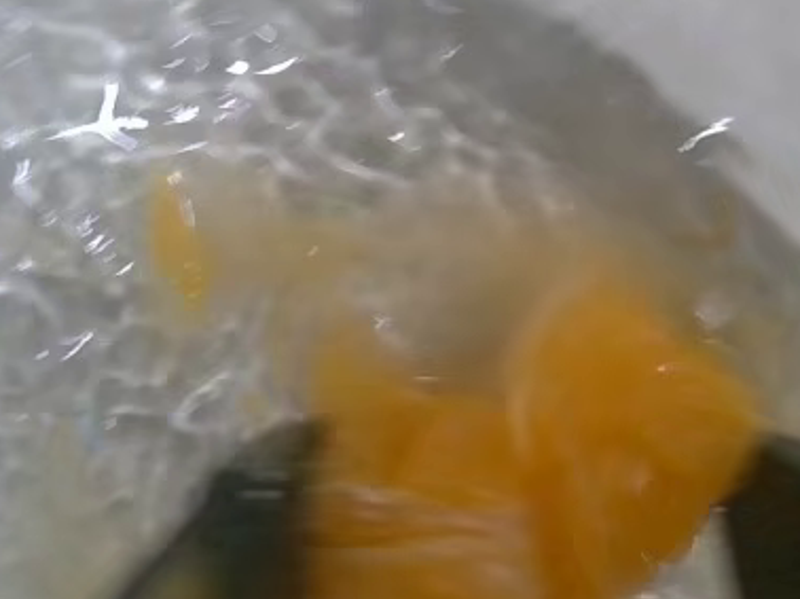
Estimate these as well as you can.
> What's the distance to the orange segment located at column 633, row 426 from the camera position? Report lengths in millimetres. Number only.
89
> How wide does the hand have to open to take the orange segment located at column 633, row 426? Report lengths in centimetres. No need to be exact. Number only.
3
